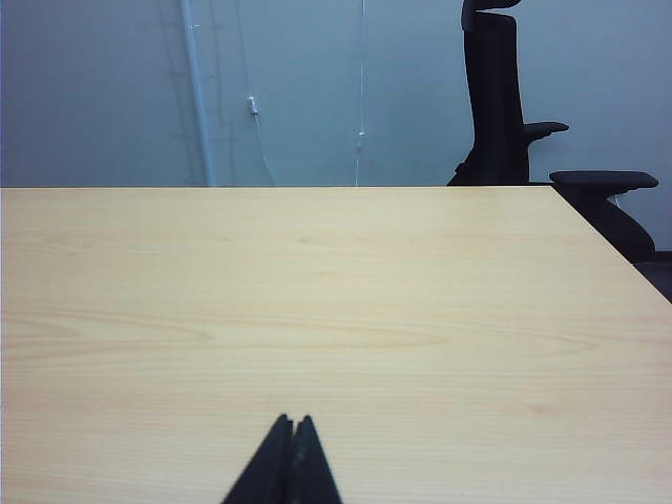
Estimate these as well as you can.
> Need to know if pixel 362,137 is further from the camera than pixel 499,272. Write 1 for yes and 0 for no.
1
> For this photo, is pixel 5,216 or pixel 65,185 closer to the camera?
pixel 5,216
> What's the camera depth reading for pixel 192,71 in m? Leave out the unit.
2.01
